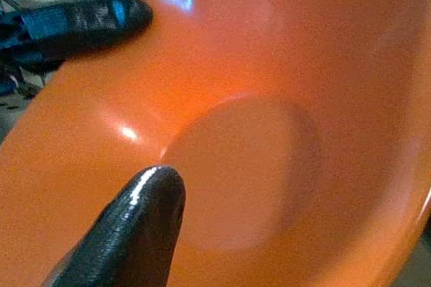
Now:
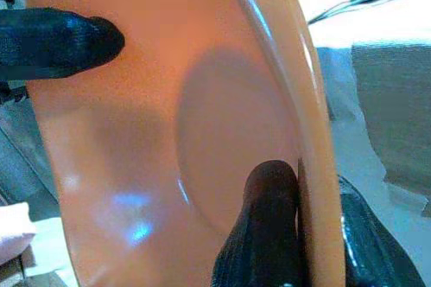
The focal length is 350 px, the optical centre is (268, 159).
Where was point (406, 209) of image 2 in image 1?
out of view
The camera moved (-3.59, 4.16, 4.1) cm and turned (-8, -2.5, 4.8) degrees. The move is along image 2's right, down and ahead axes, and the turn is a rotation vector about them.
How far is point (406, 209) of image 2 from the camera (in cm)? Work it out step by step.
Match in image 1: out of view, so can't triangulate
Estimated depth: about 36.9 cm
